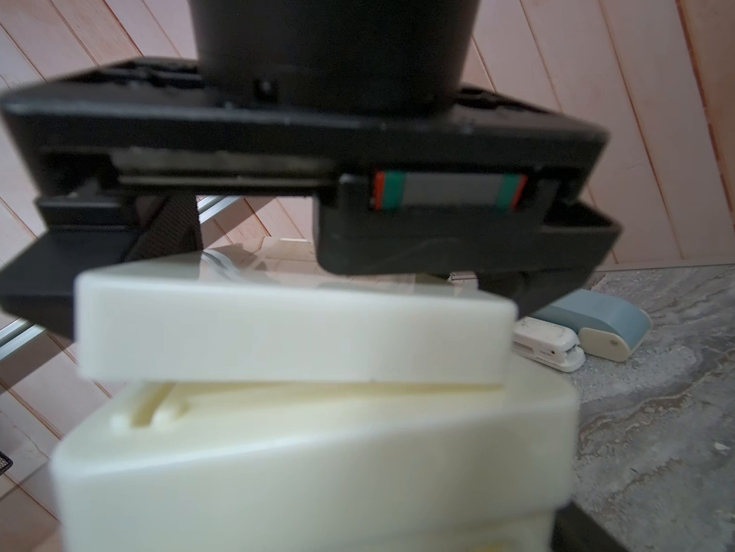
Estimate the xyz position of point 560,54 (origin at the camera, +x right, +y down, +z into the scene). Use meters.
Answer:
(0.233, -0.253, 0.399)

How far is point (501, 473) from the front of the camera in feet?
0.186

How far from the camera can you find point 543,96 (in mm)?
434

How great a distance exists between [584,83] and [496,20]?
0.441 feet

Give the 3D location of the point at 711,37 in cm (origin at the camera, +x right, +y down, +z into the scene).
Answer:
(32.1, -20.9, 31.8)

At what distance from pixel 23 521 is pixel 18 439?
0.104 meters

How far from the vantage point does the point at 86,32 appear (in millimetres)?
440

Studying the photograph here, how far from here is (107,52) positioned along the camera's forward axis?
45.1 cm

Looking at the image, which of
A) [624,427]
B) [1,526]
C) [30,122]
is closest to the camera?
[30,122]

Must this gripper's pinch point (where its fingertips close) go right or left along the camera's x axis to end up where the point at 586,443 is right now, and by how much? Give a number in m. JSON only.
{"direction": "right", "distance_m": 0.188}

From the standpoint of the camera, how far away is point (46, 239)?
5.5 centimetres

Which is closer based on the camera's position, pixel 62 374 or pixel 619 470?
pixel 619 470

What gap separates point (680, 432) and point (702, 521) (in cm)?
5.9

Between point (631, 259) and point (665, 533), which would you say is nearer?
point (665, 533)

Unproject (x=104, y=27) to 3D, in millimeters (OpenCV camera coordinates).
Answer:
(-400, -352, 449)

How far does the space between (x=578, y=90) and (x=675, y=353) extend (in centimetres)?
30.3

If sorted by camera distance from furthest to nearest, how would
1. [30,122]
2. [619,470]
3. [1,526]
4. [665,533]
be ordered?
[1,526]
[619,470]
[665,533]
[30,122]

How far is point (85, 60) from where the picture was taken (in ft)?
1.445

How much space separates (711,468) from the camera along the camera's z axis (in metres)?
0.216

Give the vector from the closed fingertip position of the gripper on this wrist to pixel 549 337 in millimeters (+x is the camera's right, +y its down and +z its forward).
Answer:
(192, 8, 237)

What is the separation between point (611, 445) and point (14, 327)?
68.5 centimetres

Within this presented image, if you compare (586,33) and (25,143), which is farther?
(586,33)

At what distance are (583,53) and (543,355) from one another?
1.093ft

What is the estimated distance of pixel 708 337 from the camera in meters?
0.284

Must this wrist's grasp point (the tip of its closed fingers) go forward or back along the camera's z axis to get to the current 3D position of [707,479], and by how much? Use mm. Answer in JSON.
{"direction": "forward", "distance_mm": 120}

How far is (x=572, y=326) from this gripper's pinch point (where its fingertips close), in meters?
0.320

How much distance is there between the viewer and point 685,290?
33.0 cm
